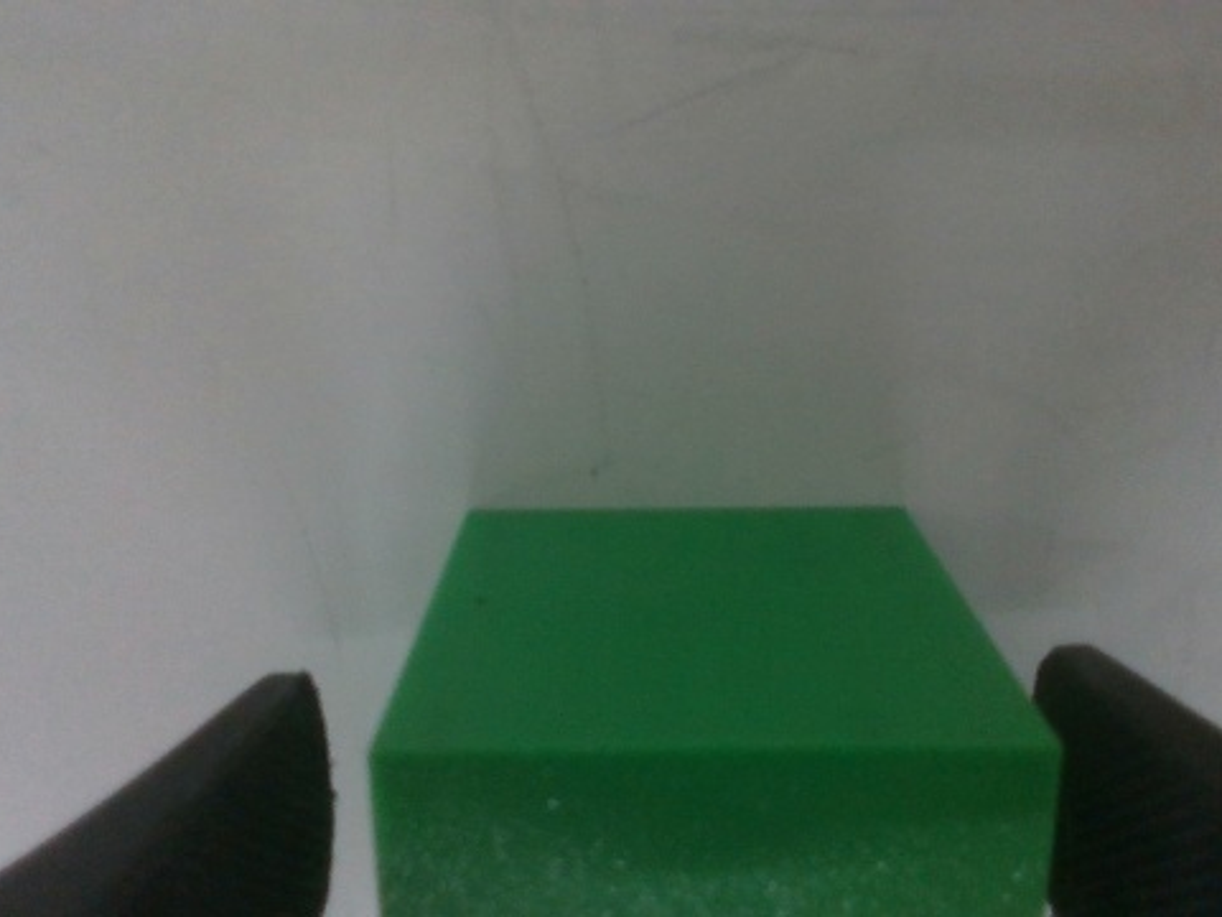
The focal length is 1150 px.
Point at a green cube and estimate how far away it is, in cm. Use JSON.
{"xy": [716, 666], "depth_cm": 9.9}
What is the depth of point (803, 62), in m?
0.113
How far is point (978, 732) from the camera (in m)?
0.091
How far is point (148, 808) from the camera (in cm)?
9.0
